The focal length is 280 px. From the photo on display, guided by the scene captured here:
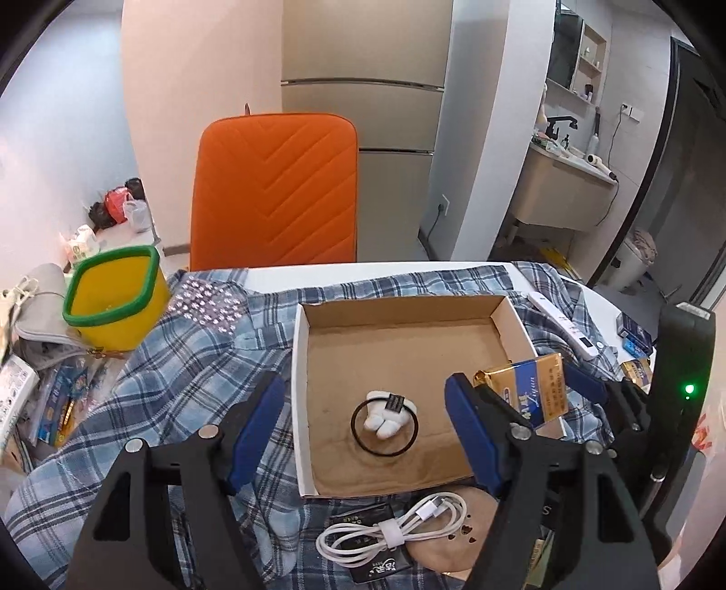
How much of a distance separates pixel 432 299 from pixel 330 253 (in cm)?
27.8

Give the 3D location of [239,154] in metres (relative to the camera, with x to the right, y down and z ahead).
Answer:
(-0.236, -0.287, 0.448)

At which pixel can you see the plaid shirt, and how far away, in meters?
(191, 363), 0.228 meters

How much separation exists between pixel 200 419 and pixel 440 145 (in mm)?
1546

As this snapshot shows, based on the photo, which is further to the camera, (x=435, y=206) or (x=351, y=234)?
(x=435, y=206)

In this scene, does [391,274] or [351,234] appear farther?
[351,234]

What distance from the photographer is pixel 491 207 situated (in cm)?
116.0

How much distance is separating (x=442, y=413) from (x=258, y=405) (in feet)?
0.692

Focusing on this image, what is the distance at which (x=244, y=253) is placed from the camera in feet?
1.860

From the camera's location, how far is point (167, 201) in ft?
4.164

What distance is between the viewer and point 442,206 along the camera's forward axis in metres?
1.371

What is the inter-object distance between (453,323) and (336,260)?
0.278 m

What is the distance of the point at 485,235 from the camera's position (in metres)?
1.290

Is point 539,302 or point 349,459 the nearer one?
point 349,459

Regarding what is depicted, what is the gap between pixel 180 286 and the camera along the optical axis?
0.954ft

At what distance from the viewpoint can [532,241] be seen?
188.3 centimetres

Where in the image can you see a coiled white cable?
(394, 529)

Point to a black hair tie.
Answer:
(385, 427)

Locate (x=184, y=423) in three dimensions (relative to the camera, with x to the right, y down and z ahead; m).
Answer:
(-0.149, 0.101, 0.184)

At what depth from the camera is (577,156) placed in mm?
1223
